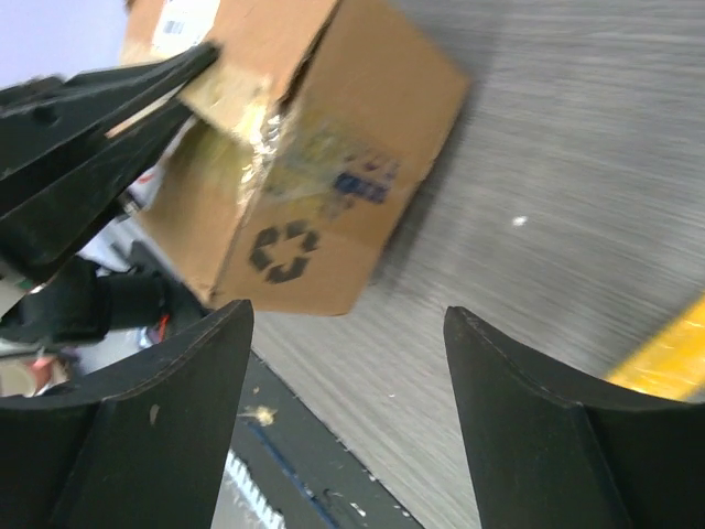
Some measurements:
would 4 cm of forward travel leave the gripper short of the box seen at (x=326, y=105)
Yes
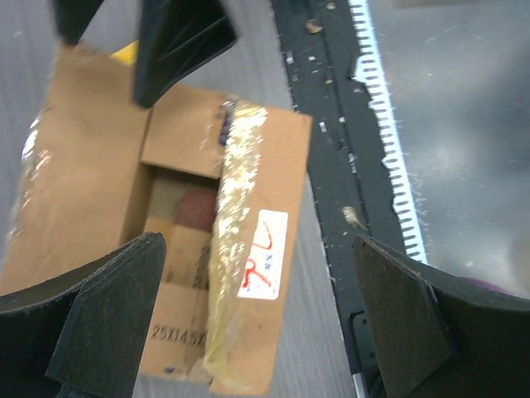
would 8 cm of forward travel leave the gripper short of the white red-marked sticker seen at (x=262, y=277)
No
